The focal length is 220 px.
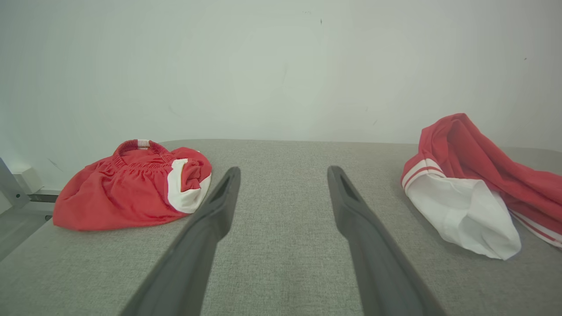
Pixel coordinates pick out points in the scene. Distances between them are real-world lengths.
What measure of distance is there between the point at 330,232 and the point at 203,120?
1.657ft

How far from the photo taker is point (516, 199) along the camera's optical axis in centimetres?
23.0

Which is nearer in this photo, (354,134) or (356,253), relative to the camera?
(356,253)

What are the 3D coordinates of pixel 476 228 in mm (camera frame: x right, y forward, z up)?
(205, 215, -64)

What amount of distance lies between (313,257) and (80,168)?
0.843 metres

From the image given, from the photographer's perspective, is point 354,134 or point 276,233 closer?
point 276,233

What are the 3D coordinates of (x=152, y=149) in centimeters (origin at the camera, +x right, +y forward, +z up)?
(-23.1, 37.8, 3.2)

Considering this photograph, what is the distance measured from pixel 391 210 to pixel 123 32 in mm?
698

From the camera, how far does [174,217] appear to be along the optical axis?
24.8 centimetres

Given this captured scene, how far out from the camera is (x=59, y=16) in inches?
19.06

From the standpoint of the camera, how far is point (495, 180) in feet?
0.780

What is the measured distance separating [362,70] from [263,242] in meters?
0.513

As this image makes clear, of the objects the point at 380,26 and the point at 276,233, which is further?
the point at 380,26

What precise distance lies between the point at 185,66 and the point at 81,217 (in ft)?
1.438

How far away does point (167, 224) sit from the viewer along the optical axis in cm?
24.6

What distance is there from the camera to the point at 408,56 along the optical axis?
1.733 ft

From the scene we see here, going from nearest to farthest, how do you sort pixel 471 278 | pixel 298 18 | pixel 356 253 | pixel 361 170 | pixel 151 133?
pixel 356 253 < pixel 471 278 < pixel 361 170 < pixel 298 18 < pixel 151 133

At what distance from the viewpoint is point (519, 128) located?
1.998 ft

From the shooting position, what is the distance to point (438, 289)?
18.7 cm

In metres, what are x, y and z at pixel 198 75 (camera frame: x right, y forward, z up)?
(-0.217, 0.549, 0.241)

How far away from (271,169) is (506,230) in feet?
0.937

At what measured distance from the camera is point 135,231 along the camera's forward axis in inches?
9.38

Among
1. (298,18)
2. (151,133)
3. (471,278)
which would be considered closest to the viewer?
(471,278)
